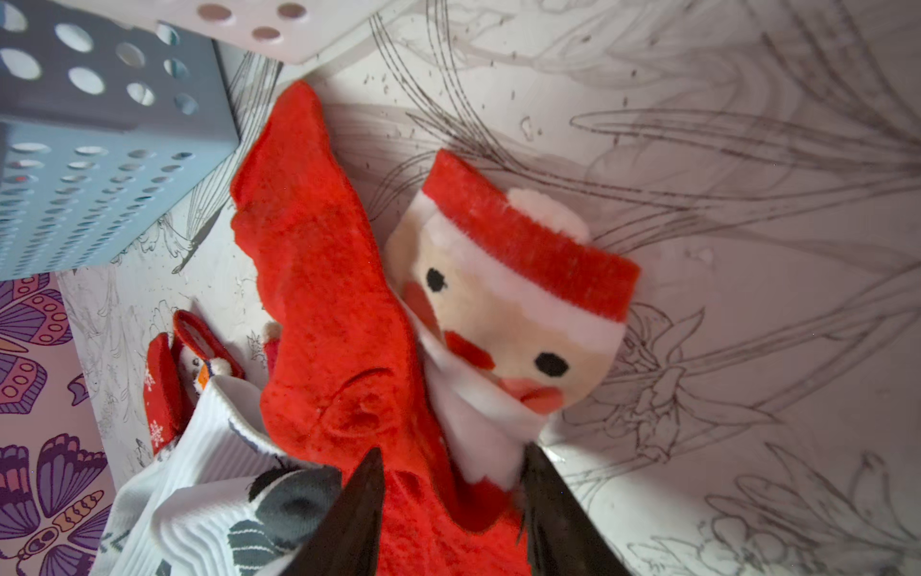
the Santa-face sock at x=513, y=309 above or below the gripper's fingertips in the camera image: above
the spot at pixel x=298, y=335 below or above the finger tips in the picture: above
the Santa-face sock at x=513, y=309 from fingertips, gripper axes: right: 0.6 in; up: 1.8 in; forward: 0.4 in
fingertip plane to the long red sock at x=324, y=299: 1.0 in
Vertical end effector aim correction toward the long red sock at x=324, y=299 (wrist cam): up
